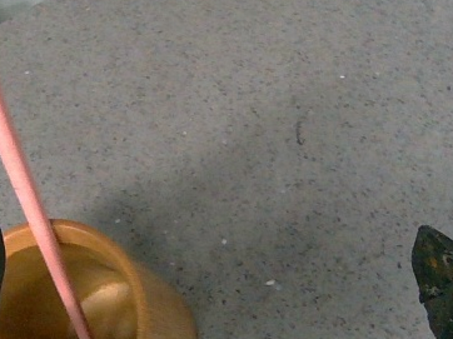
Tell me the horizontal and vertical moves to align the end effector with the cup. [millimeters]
12 millimetres left, then 75 millimetres down
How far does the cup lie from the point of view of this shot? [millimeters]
175 millimetres
